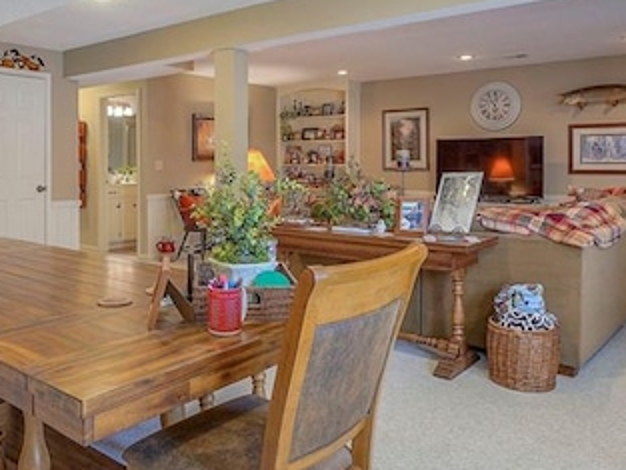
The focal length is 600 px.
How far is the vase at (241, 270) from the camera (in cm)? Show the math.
Opposite edges: (206, 261), (275, 265)
Physical size ≈ 19.5 cm
Size in the image = √((275 - 206)² + (265 - 261)²) = 69 px
Distance from the camera = focal length · physical size / size in the image = 600 · 19.5 / 69 = 169.6 cm
